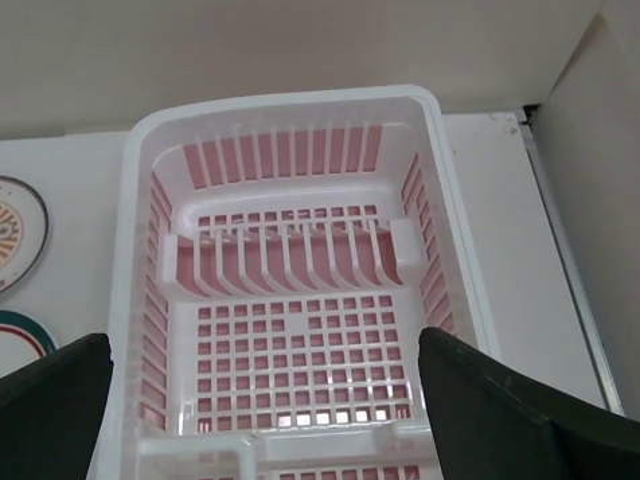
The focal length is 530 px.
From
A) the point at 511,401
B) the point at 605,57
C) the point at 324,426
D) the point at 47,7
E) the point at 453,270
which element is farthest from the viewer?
the point at 605,57

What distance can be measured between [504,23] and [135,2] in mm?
411

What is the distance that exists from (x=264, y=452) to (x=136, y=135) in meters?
0.327

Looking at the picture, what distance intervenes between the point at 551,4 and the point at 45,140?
0.645 metres

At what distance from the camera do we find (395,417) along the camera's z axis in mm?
523

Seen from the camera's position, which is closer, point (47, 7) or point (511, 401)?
point (511, 401)

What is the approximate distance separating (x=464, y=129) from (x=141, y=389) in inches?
20.96

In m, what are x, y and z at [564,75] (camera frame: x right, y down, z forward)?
(0.306, -0.206, 0.701)

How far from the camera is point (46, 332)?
0.563 metres

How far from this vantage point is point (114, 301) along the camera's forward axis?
1.419 ft

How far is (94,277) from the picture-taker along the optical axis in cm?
60.4

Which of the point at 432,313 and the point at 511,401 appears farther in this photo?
the point at 432,313

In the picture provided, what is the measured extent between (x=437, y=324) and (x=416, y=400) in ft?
0.269

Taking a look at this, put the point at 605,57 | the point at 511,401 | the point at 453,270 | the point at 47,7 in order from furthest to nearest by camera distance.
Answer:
1. the point at 605,57
2. the point at 47,7
3. the point at 453,270
4. the point at 511,401

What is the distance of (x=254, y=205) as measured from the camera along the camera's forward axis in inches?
25.21

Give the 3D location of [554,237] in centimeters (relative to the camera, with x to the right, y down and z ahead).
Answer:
(28.6, -0.2, 67.0)

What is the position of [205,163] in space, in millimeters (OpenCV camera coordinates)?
(-129, -85, 592)

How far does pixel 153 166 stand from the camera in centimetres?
54.1

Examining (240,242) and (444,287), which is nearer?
(444,287)

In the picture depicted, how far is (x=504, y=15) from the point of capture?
24.54 inches

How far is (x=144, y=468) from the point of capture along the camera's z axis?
0.409 metres

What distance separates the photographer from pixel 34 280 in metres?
0.600

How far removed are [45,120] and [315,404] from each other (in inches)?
20.22
